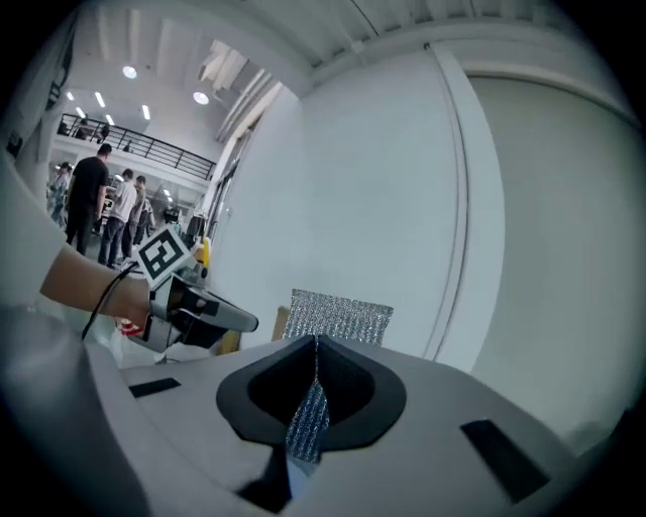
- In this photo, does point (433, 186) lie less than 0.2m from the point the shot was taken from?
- No
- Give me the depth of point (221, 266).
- 1.3m
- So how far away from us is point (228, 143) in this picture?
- 3.4m
